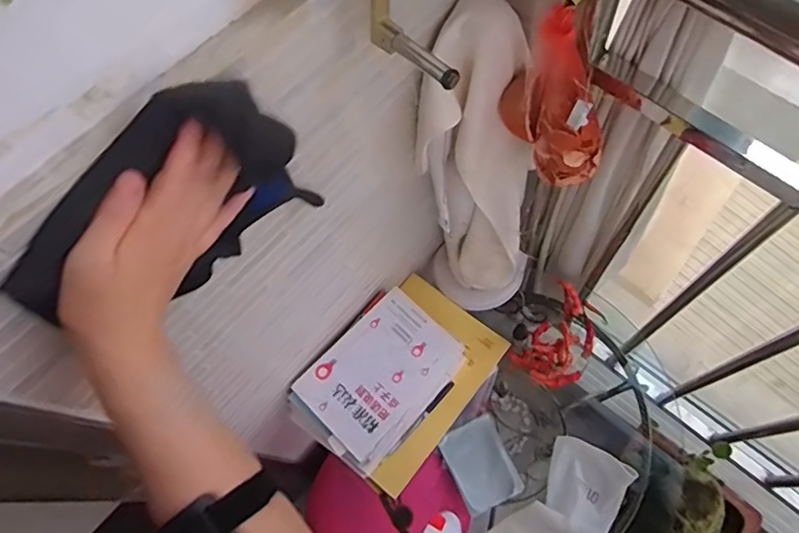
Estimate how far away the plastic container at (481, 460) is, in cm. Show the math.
Edges: (460, 426), (500, 505)
Actual size ≈ 16.8 cm
Apparent size = √((500 − 460)² + (505 − 426)²) = 89 px
Focal length ≈ 560 px
Depth = focal length × actual size / apparent size = 560 × 16.8 / 89 = 105.7 cm
